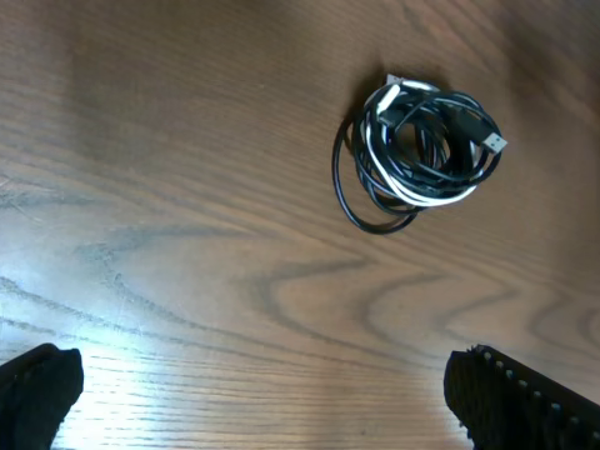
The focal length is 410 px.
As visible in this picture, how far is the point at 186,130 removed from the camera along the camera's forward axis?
0.252m

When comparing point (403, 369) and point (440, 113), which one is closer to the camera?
point (440, 113)

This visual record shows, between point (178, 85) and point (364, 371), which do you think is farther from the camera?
point (364, 371)

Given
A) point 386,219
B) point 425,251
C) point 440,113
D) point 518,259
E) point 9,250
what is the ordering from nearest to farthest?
point 9,250 < point 440,113 < point 386,219 < point 425,251 < point 518,259

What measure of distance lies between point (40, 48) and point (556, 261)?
50.5cm

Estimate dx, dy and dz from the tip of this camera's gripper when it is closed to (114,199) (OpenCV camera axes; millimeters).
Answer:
(-104, -49, 144)

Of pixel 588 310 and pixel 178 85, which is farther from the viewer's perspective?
pixel 588 310

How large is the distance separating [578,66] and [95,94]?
1.435ft

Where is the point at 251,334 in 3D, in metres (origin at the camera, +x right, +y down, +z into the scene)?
(-0.036, 0.082, 0.301)

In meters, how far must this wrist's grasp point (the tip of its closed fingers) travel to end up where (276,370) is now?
0.237

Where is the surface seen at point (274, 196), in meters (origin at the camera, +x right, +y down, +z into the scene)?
(-0.019, -0.020, 0.289)

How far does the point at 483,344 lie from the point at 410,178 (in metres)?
0.252

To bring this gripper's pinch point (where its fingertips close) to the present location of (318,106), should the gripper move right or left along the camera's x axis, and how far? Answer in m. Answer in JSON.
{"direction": "right", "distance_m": 0.021}

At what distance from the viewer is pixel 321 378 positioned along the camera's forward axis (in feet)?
1.116

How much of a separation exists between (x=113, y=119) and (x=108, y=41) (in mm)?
43

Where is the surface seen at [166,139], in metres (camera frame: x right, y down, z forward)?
(-0.083, -0.053, 0.247)

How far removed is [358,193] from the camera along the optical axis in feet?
1.056

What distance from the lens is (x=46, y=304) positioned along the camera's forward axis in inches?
9.13

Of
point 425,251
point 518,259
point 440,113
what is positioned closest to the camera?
point 440,113

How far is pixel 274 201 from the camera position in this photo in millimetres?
289

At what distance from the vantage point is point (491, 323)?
1.406 ft

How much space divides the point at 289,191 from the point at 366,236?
0.080 metres

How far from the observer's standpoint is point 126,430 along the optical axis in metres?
0.270

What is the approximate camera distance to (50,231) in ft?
0.740

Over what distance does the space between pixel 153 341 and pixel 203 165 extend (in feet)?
0.405

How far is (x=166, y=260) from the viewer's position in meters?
0.261

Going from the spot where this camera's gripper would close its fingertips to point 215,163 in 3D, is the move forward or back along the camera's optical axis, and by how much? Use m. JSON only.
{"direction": "forward", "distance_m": 0.169}
